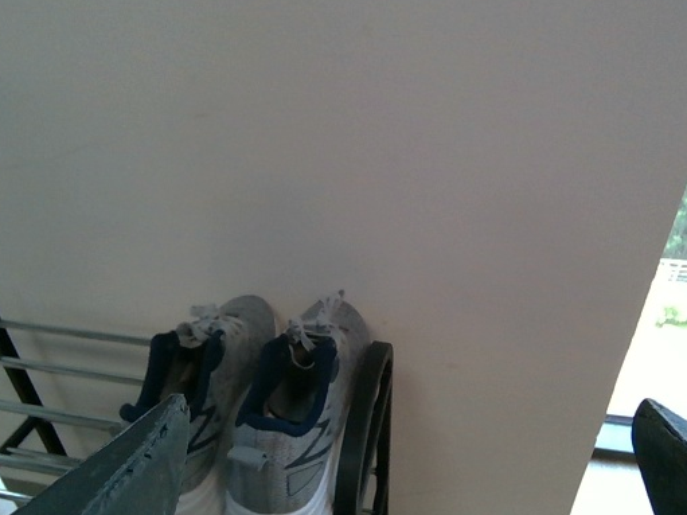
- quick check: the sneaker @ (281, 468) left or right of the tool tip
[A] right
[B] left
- [B] left
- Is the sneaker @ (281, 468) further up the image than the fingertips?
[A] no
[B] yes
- [A] no
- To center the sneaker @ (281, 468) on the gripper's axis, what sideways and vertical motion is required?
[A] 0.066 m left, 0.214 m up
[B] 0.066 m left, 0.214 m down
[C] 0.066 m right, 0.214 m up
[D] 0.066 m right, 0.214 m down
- [B] 0.066 m left, 0.214 m down
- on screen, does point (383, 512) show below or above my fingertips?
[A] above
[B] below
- [B] below
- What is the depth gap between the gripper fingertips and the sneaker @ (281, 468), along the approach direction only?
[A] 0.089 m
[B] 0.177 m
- [B] 0.177 m
